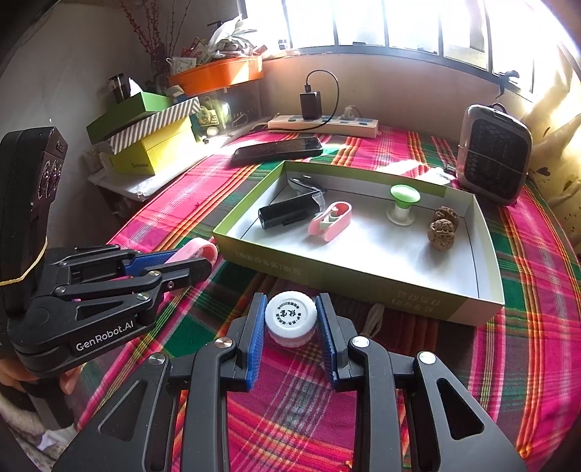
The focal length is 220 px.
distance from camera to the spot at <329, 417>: 10.7 cm
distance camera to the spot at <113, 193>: 74.4 cm
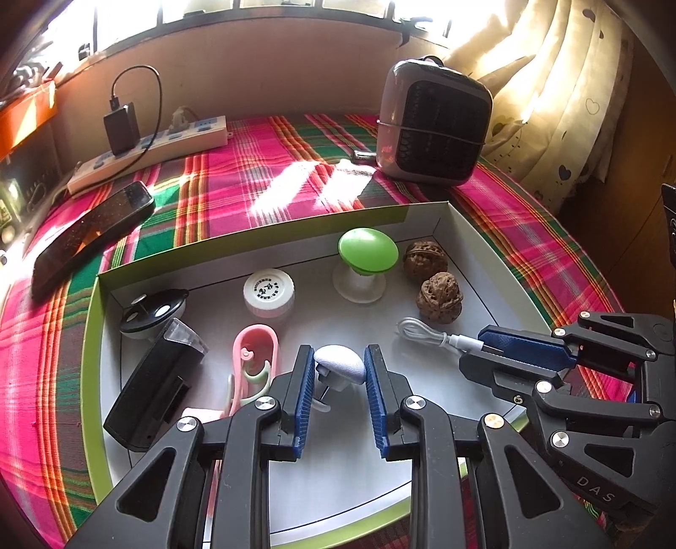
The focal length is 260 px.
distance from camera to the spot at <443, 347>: 14.0 cm
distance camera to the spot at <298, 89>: 36.9 cm
